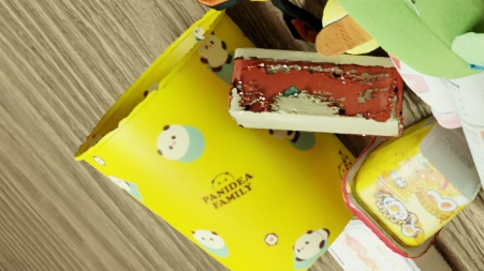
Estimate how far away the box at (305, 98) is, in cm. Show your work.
Endpoints: (230, 86), (403, 99)
Actual size ≈ 16.8 cm
Size in the image = sqrt((403 - 230)^2 + (99 - 86)^2) = 173 px
Focal length ≈ 980 px
Depth = focal length * actual size / size in the image = 980 * 16.8 / 173 = 95.2 cm
